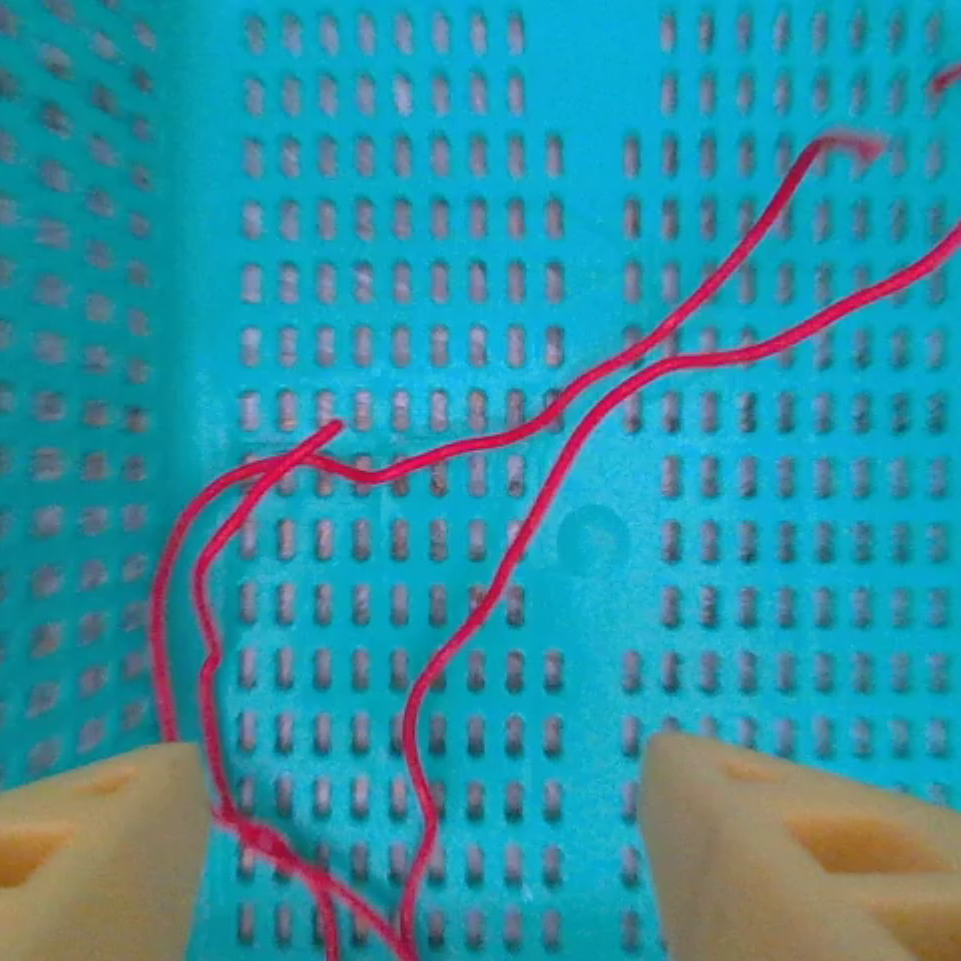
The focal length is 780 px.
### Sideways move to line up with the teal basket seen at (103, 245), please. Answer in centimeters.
Probably 6.4 centimeters left.

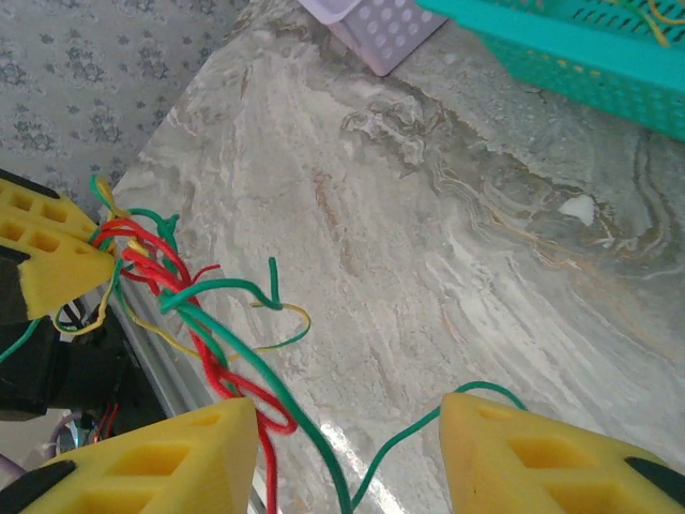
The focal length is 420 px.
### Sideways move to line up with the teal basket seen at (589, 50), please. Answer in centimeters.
Probably 10.8 centimeters right.

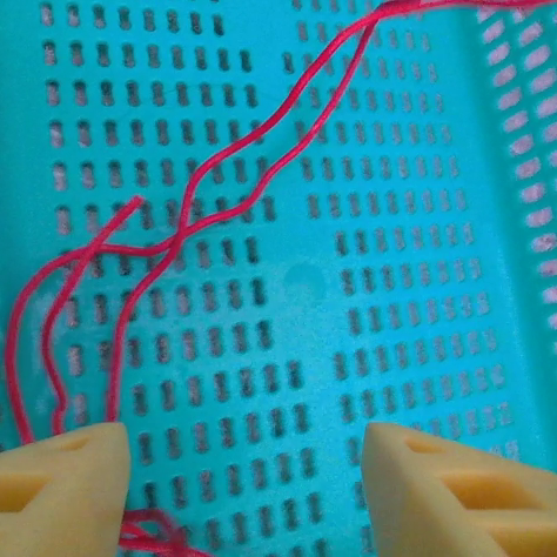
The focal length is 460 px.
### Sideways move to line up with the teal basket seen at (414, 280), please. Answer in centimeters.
Probably 7.8 centimeters right.

